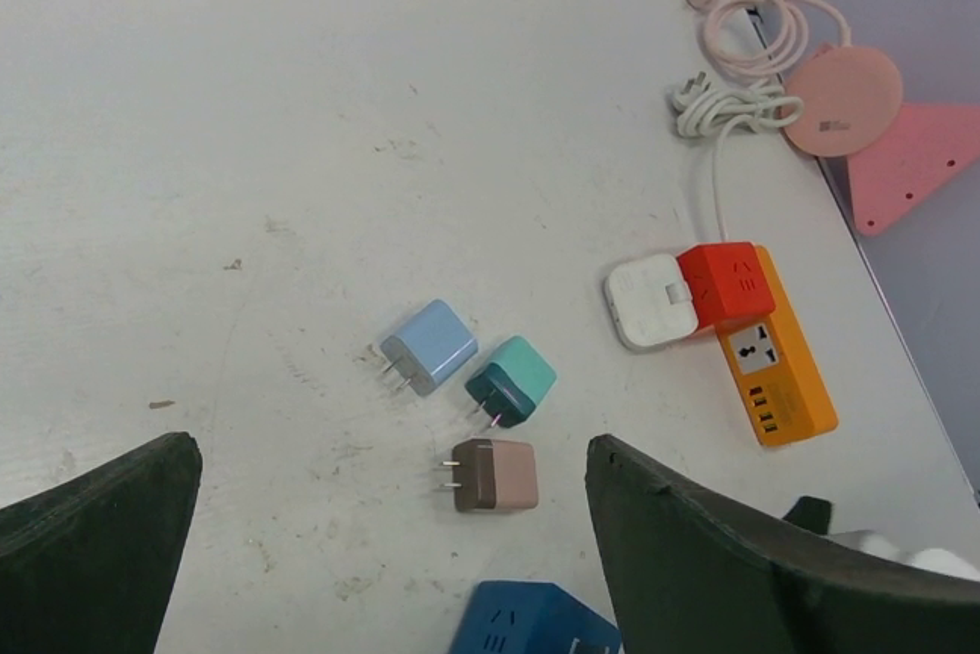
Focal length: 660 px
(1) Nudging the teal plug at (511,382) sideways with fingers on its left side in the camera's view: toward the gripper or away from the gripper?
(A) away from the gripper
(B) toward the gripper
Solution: A
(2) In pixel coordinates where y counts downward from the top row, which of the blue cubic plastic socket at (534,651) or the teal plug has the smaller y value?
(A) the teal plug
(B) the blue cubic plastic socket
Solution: A
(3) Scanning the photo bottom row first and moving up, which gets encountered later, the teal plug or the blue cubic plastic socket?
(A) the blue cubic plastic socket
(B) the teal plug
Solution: B
